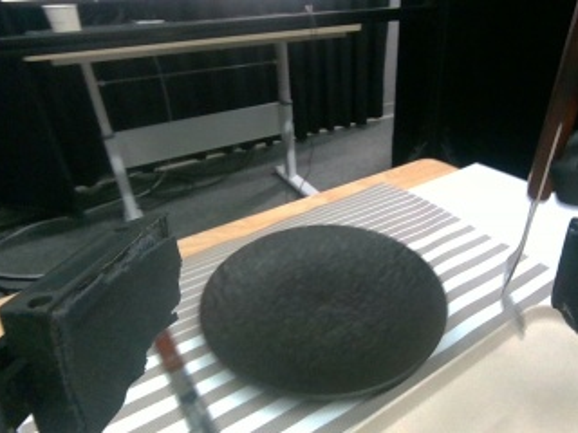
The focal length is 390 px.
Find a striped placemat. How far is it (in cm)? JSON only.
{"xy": [465, 257], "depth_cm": 41.4}
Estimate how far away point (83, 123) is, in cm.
173.9
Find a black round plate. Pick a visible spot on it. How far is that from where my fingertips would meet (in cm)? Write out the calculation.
Where the fingertips would meet: pixel (362, 243), depth ≈ 11.4 cm
Black round plate: pixel (324, 298), depth ≈ 35.3 cm
Ahead = object depth − fingertip depth = 35.3 − 11.4 = 23.9 cm
Right of the fingertips ≈ -1.4 cm
Down from the fingertips ≈ 6.6 cm
Total distance = √(ahead² + right² + down²) = √(23.9² + (-1.4)² + 6.6²) = 24.8 cm
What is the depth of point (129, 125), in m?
1.766
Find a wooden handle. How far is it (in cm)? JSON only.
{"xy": [564, 94], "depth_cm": 15.6}
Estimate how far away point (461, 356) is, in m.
0.289
